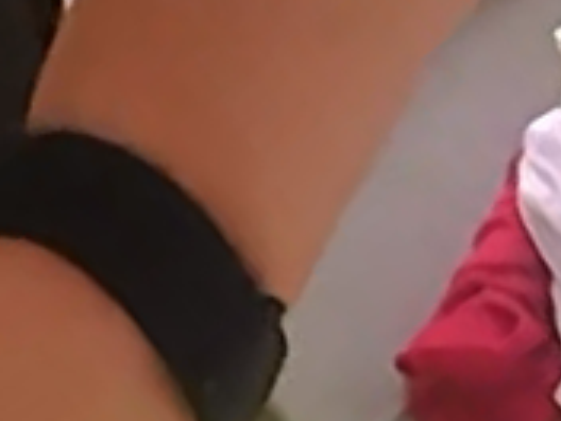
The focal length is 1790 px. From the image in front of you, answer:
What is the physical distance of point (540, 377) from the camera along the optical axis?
55.6cm

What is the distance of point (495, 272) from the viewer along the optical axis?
566mm

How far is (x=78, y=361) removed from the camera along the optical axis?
0.299 m

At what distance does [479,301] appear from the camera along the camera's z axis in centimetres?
56.6

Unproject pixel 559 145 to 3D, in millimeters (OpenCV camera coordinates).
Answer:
(87, -20, 555)

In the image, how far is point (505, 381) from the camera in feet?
1.835

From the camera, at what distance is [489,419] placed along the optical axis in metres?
0.562

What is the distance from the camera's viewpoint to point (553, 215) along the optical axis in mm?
550

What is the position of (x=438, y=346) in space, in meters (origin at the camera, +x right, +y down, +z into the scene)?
(0.049, 0.042, 0.562)

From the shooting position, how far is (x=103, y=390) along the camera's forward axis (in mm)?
298

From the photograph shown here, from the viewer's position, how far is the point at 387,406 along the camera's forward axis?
582 mm

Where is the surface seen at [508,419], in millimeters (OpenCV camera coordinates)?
(71, 65, 558)
